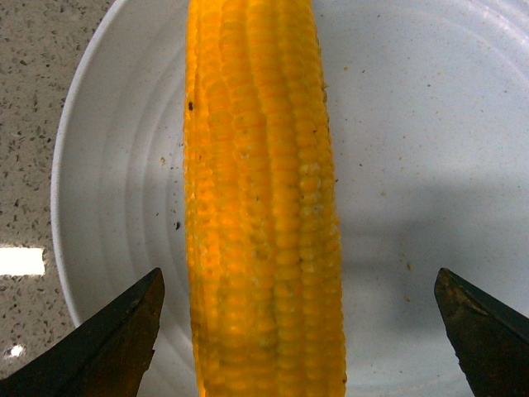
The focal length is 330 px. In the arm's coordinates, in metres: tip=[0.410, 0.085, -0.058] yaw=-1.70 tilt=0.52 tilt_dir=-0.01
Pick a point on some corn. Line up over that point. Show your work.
Corn: pixel (263, 235)
Where the gripper would land: (290, 276)
Gap right in the image ≈ -0.008 m
Gap up in the image ≈ 0.014 m
Image right, in the arm's axes = (cos(yaw), sin(yaw)) = (cos(-1.70), sin(-1.70)) = (-0.129, -0.992)
Image up, in the arm's axes = (-sin(yaw), cos(yaw)) = (0.992, -0.129)
Move = gap right × image right + gap up × image up = -0.008 × (-0.129, -0.992) + 0.014 × (0.992, -0.129) = (0.015, 0.006) m
New position = tip + move = (0.410, 0.085) + (0.015, 0.006) = (0.425, 0.091) m
Length of the move = √(0.015² + 0.006²) = 0.016 m
Lined up before moving (within 0.02 m)? 0.016 < 0.02, so yes
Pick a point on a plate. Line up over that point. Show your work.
Plate: pixel (426, 78)
Where the gripper would land: (290, 276)
Gap right in the image ≈ 0.052 m
Gap up in the image ≈ 0.071 m
Image right, in the arm's axes = (cos(yaw), sin(yaw)) = (cos(-1.70), sin(-1.70)) = (-0.129, -0.992)
Image up, in the arm's axes = (-sin(yaw), cos(yaw)) = (0.992, -0.129)
Move = gap right × image right + gap up × image up = 0.052 × (-0.129, -0.992) + 0.071 × (0.992, -0.129) = (0.064, -0.061) m
New position = tip + move = (0.410, 0.085) + (0.064, -0.061) = (0.474, 0.024) m
Length of the move = √(0.064² + (-0.061)²) = 0.088 m
Lined up before moving (within 0.02 m)? 0.088 ≥ 0.02, so no
